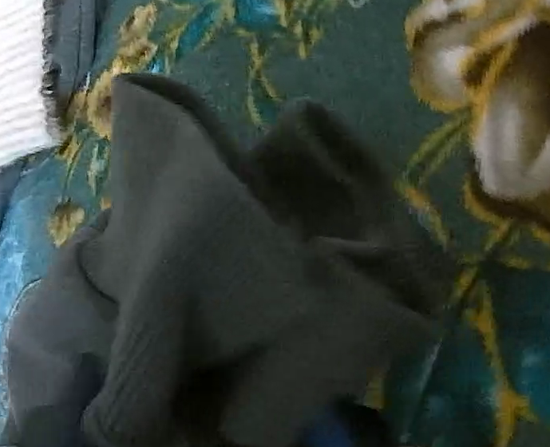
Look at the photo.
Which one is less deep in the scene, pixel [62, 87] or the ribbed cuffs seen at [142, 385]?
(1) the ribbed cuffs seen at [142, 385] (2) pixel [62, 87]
(1) the ribbed cuffs seen at [142, 385]
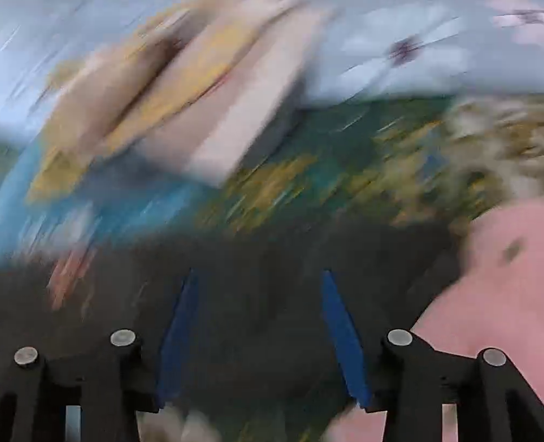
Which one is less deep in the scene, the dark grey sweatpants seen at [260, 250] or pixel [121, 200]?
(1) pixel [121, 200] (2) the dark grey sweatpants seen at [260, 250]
(2) the dark grey sweatpants seen at [260, 250]
